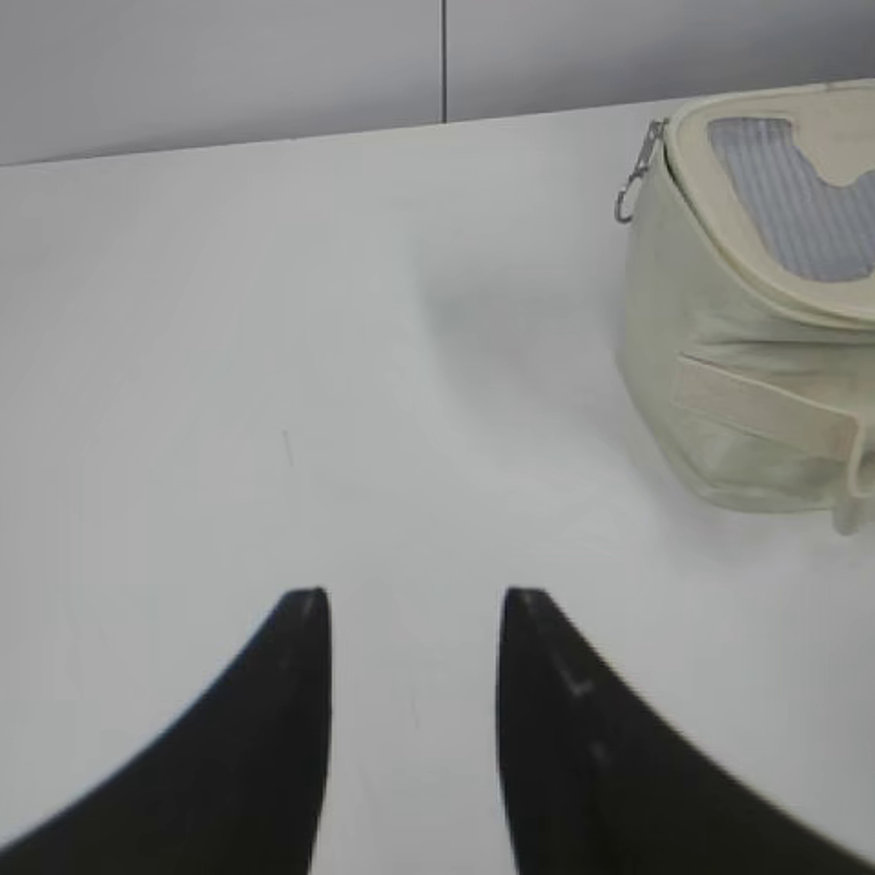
Estimate the distance from the fingertips to the bag near (792, 381).
(A) 295 mm
(B) 140 mm
(C) 66 mm

A

